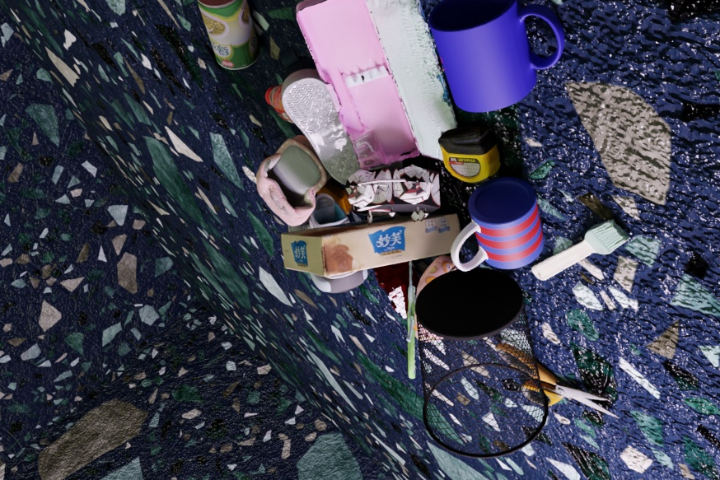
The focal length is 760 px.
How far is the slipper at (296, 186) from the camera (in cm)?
117.8
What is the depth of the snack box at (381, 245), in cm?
104.7
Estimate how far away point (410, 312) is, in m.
1.038
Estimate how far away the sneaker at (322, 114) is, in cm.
100.4
